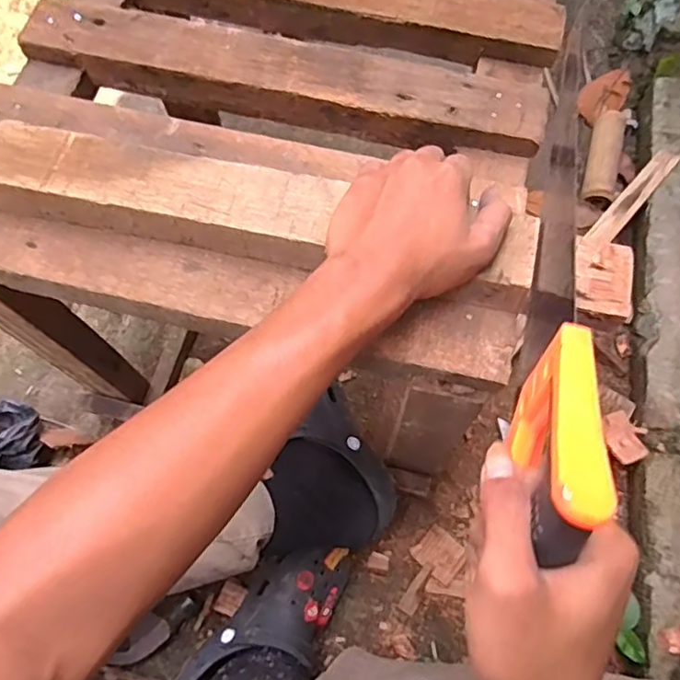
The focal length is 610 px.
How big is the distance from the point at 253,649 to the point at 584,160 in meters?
0.87

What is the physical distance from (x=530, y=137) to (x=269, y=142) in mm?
213

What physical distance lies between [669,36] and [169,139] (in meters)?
0.93

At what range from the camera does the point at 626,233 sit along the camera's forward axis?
3.017 ft

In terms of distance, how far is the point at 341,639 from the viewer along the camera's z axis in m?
0.74

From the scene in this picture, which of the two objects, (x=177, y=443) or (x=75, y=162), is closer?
(x=177, y=443)

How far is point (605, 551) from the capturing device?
10.28 inches

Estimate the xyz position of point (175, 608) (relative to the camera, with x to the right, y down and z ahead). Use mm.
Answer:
(-193, 315, 724)

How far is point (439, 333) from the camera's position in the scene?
42.8 cm

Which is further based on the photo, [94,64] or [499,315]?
[94,64]

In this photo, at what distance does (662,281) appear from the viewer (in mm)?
861

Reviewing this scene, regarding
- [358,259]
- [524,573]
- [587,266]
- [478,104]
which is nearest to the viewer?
[524,573]

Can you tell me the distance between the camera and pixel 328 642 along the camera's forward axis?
2.419 ft

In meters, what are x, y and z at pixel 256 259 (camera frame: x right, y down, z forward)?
(-0.061, -0.059, 0.447)

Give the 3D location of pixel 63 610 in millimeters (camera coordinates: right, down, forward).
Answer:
(-109, 106, 243)

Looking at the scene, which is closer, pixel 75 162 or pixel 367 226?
pixel 367 226

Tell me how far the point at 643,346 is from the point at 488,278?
553 mm

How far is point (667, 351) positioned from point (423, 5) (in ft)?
1.80

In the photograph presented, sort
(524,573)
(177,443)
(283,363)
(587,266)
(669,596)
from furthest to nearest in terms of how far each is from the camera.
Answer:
(669,596)
(587,266)
(283,363)
(177,443)
(524,573)

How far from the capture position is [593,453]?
9.85 inches

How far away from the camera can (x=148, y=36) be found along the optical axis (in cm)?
53.2

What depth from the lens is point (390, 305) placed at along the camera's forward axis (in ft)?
1.17

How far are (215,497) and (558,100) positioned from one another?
3.322ft
